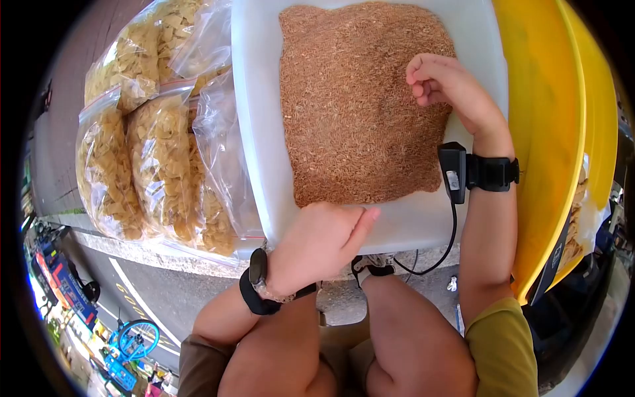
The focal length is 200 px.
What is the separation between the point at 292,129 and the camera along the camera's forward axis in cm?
26.2

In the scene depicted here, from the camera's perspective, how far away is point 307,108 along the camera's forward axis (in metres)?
0.26

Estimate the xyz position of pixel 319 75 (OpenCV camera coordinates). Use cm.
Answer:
(-1.8, -18.4, 24.6)

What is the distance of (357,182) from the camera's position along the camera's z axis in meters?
0.29

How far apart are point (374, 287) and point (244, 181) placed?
288 mm

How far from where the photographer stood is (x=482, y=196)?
7.23 inches

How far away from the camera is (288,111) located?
9.93 inches

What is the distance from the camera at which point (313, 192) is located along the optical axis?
12.01 inches

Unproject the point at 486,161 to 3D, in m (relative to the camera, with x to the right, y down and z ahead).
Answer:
(0.161, -0.045, 0.163)

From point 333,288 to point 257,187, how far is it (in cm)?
68.6

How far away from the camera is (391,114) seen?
0.27m

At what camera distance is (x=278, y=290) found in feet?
0.63

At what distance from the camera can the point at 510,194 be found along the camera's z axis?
0.538ft

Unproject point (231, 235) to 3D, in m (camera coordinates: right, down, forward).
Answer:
(-0.130, 0.041, 0.240)

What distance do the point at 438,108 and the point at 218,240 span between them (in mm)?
354
